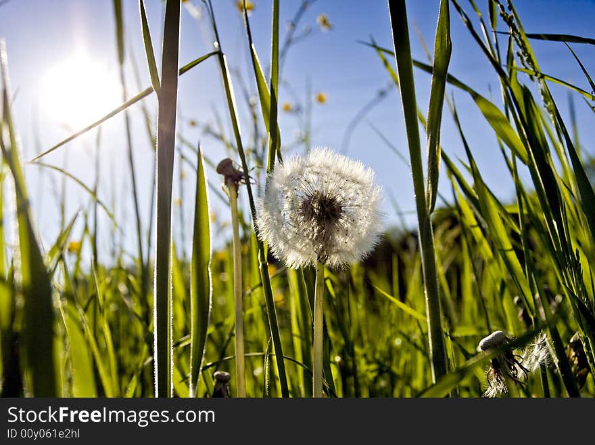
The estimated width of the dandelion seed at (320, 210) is 46 mm.
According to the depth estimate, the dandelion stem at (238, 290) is 254 mm from the camera.
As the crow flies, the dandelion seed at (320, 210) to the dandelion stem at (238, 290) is 45 mm.
